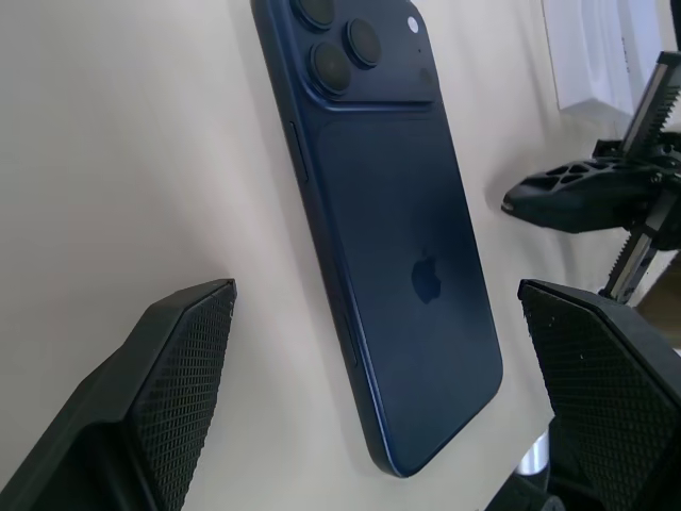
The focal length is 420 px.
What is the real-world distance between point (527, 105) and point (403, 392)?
185mm

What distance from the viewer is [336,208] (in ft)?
0.40

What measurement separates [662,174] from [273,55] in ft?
0.60

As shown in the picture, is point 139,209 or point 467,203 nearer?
point 139,209

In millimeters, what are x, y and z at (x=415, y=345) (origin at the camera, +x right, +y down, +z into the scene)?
(24, 29, 139)

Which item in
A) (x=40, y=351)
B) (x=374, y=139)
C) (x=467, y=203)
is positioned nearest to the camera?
(x=40, y=351)

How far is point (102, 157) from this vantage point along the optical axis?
87mm

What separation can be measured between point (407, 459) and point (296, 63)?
122 mm

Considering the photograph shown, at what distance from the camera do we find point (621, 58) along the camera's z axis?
0.35 meters

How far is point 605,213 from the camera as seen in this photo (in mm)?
189

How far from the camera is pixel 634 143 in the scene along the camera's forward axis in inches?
7.92

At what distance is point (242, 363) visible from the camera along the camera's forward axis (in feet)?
0.34

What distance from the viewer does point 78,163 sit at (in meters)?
0.08

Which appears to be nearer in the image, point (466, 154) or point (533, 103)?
point (466, 154)

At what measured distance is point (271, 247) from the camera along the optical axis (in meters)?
0.11

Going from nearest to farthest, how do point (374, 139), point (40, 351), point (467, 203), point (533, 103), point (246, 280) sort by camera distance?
point (40, 351)
point (246, 280)
point (374, 139)
point (467, 203)
point (533, 103)

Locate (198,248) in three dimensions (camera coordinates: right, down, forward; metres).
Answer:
(-0.034, -0.002, 0.099)

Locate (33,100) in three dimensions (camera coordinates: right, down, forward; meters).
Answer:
(-0.059, -0.031, 0.079)

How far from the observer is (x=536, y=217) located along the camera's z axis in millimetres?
187

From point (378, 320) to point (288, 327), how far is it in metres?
0.03

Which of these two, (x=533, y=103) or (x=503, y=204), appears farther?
(x=533, y=103)

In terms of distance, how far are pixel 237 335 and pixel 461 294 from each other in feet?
0.30

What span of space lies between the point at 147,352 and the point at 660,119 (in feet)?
0.76
